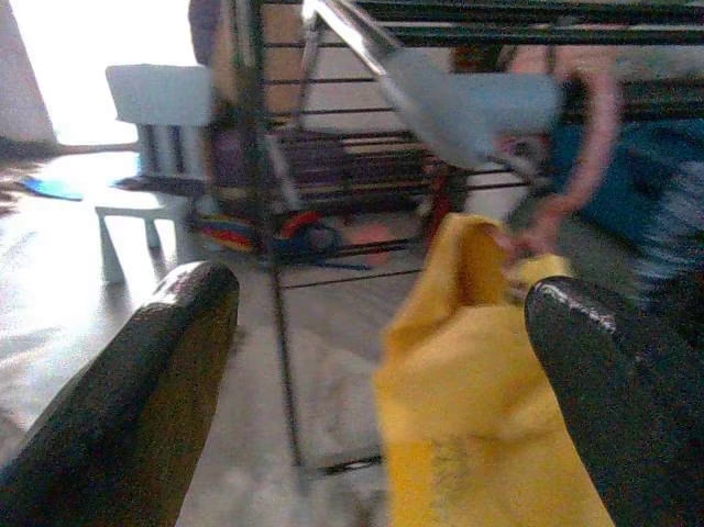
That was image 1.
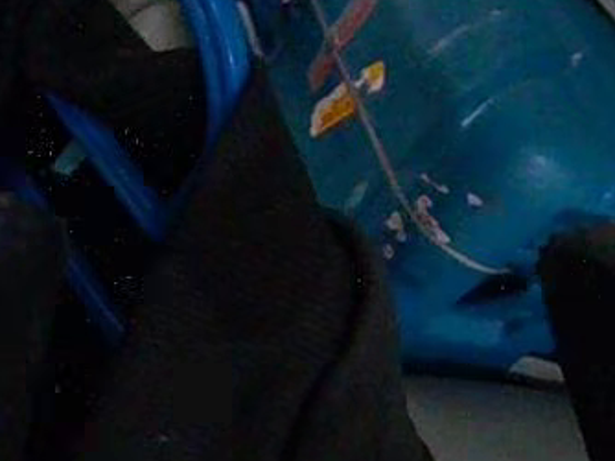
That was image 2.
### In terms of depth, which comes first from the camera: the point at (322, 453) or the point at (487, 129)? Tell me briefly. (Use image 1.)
The point at (487, 129), by the look of it.

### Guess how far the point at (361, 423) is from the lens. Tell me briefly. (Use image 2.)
The point at (361, 423) sits about 131 mm away.

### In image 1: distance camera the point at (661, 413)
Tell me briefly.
Around 60 mm.

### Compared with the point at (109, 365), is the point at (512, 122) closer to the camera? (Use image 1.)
no

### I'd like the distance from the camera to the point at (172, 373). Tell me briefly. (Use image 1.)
Somewhere near 67 mm.

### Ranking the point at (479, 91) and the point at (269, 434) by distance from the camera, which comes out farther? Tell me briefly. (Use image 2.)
The point at (479, 91) is further.

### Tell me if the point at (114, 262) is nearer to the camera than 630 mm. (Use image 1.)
no

